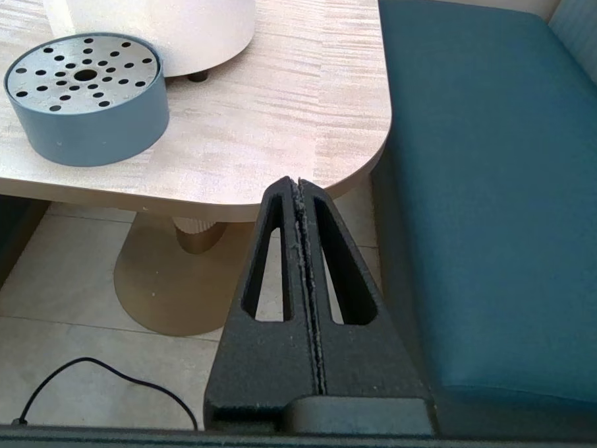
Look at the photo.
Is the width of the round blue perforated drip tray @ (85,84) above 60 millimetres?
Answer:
Yep.
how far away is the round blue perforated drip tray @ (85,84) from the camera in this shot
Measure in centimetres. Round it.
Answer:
33 centimetres.
